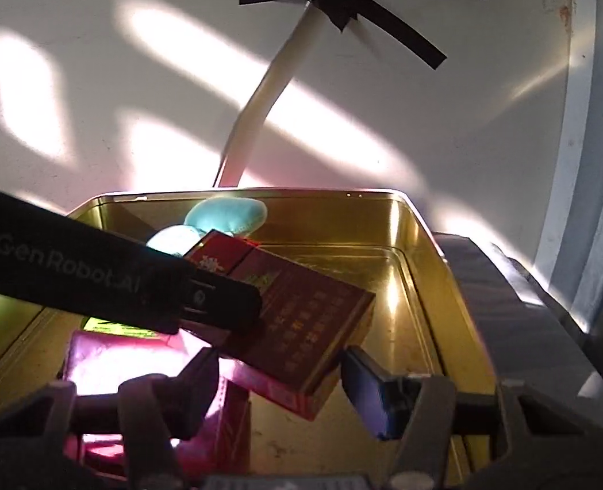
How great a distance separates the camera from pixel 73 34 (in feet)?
1.135

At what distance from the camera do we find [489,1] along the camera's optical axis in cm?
33.8

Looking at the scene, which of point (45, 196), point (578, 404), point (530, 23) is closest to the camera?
point (578, 404)

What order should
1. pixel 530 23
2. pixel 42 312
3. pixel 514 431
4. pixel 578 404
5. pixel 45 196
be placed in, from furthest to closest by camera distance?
1. pixel 45 196
2. pixel 530 23
3. pixel 42 312
4. pixel 578 404
5. pixel 514 431

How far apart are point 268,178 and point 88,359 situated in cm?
27.8

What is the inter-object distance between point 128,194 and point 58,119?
0.389 feet

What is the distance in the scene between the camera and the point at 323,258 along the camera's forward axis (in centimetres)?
40.9

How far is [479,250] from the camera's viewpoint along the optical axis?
419 millimetres

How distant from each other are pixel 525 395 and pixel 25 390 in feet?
0.960

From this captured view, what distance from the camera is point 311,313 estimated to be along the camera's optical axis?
146mm

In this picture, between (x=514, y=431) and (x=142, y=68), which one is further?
(x=142, y=68)

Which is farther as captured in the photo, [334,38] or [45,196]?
[45,196]

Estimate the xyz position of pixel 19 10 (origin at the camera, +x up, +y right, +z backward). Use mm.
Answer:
(250, -292, -326)

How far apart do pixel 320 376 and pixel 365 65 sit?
0.325 meters

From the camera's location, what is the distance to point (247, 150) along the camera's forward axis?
0.409 m

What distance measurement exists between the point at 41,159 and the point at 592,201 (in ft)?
1.983

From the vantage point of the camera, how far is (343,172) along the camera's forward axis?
422 millimetres

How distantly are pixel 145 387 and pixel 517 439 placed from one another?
0.252 feet

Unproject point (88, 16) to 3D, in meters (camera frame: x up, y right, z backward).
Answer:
(0.226, -0.206, -0.340)

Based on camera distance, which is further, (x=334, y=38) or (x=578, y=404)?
(x=334, y=38)

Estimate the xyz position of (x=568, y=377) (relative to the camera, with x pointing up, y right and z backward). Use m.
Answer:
(-0.090, 0.185, -0.244)

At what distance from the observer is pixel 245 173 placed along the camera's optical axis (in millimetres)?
421

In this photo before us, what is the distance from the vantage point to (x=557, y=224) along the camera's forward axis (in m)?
0.420
